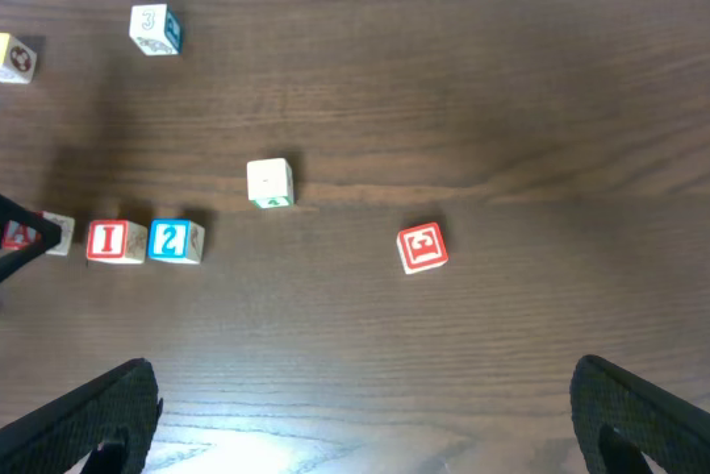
Q1. If I nudge the red-faced cube located at (421, 248) horizontally to decrease its separation from the gripper, does it move right or left?
A1. left

Q2. Seen from the camera, does reaching the red-faced cube located at (421, 248) from its left put the hand between the pale cube located at (270, 171) and the red-faced cube located at (421, 248)?
A2. yes

Q3. Which side of the photo, top or bottom, should a crop start from so that the pale cube located at (270, 171) disappears before the red-faced cube located at (421, 248)?
A3. top

Q4. If the gripper's lateral error is its position minus the blue-marked cube located at (175, 241)'s, with rightward positive in the camera view, is that error positive or negative?
A4. positive

